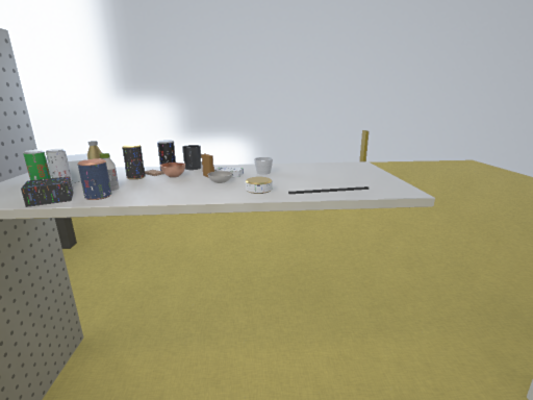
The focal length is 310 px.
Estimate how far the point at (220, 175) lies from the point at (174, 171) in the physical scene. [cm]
17
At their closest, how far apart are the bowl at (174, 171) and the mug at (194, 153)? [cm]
4
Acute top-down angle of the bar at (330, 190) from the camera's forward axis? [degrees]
80
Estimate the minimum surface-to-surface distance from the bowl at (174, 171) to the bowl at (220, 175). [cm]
12
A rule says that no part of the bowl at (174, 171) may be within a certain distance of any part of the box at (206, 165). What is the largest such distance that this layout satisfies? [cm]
6
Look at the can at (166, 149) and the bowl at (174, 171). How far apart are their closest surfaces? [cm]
3
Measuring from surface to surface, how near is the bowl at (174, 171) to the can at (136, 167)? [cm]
6
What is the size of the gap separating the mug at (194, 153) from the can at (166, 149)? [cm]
3
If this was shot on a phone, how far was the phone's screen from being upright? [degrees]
19
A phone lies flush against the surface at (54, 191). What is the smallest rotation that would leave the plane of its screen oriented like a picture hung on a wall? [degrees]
0
